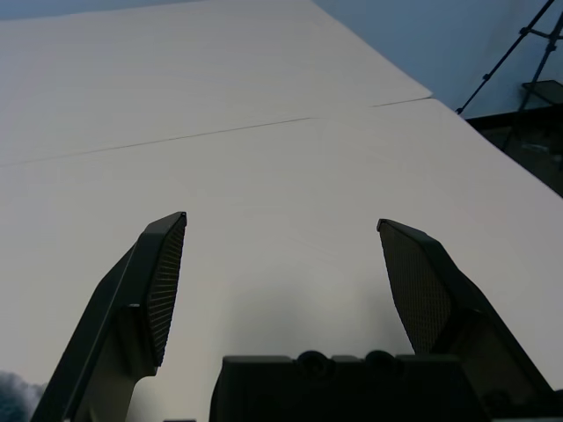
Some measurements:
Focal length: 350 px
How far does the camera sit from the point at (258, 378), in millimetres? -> around 62 mm
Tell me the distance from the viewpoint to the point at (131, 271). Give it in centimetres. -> around 8.6 cm
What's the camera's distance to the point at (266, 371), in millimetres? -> around 64 mm
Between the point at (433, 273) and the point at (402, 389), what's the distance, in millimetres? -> around 42 mm
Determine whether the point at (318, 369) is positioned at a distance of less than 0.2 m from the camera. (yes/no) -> yes
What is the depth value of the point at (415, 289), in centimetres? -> around 10.5 cm
